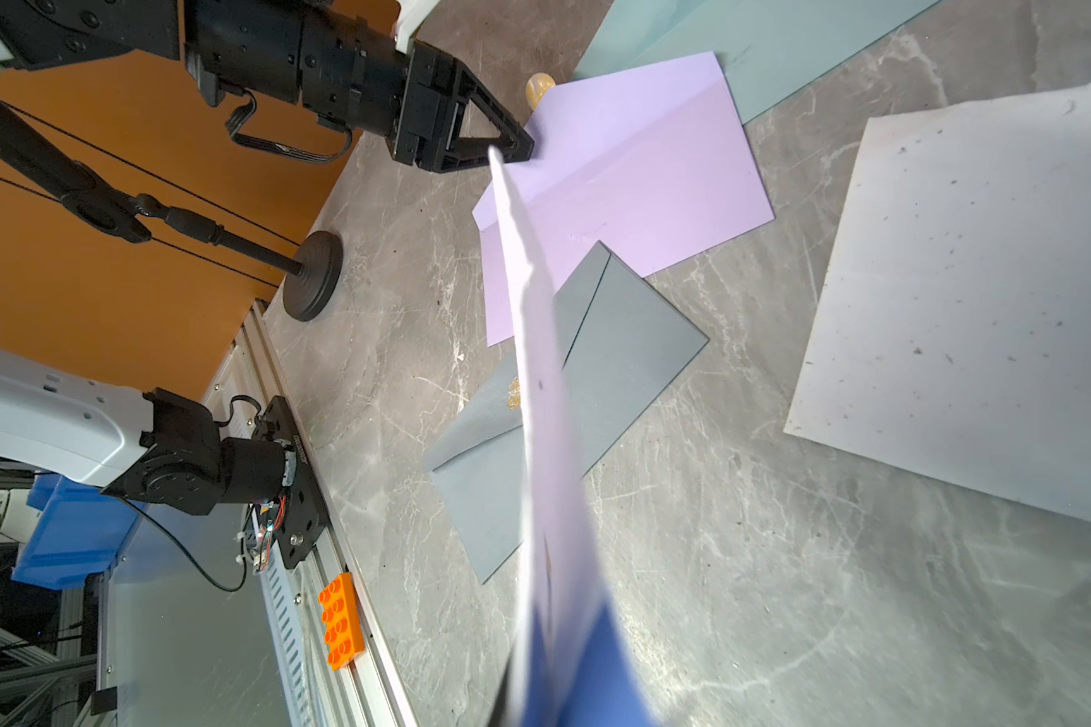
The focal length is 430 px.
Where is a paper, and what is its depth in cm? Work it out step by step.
Pixel: (638, 177)
Edge pixels: (598, 77), (668, 266)
Size in pixels = sqrt((668 - 598)^2 + (266 - 77)^2) = 202 px
Real size ≈ 14.6 cm
Distance = focal length * real size / size in pixels = 430 * 14.6 / 202 = 31.1 cm
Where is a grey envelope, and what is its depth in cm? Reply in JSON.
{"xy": [630, 340], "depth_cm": 28.3}
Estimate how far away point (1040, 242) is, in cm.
18.4
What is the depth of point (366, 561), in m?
0.376
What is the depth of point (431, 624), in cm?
31.9
